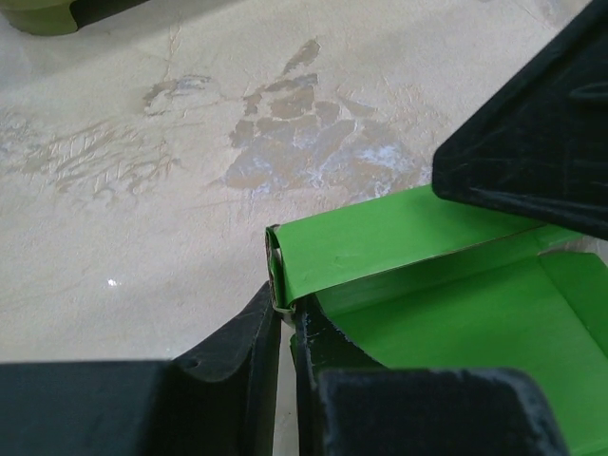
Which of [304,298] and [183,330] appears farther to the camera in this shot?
[183,330]

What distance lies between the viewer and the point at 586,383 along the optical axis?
16.0 cm

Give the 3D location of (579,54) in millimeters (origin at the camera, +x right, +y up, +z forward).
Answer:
(48, 31, 65)

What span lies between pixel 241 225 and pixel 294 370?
0.258ft

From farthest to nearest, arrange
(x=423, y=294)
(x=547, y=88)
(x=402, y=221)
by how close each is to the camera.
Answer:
(x=423, y=294)
(x=402, y=221)
(x=547, y=88)

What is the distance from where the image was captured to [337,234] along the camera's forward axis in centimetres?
10.6

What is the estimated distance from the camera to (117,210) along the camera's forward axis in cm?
20.8

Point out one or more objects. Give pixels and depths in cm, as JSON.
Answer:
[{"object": "box", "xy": [456, 314], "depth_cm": 17.5}]

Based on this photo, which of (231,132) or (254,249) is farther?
(231,132)

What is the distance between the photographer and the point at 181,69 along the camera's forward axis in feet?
0.792

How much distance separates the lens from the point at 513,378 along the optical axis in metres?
0.033

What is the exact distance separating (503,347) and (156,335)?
165mm

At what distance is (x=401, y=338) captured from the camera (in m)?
0.172

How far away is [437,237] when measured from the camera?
0.105m

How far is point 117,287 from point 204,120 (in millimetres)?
109

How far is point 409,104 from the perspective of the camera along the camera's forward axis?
22.0 centimetres

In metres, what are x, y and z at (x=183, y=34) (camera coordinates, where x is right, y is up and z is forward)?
(-0.087, 0.135, 0.253)
